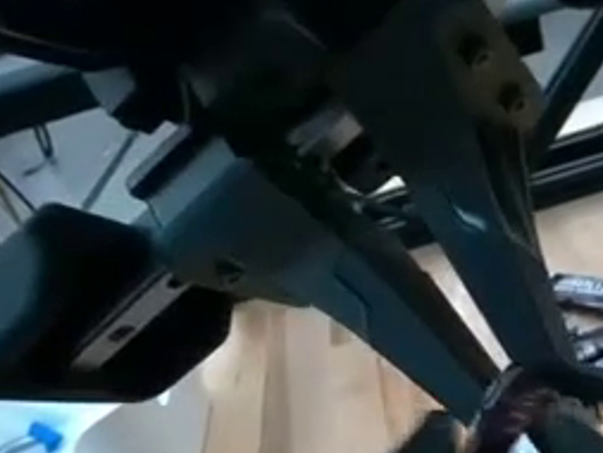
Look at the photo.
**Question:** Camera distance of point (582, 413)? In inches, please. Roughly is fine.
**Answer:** 5 inches

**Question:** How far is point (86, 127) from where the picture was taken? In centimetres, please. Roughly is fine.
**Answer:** 445 centimetres

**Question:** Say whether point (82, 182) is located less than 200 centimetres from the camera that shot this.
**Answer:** no

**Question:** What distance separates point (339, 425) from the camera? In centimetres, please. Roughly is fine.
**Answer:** 41 centimetres

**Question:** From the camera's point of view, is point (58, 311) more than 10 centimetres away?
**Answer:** yes

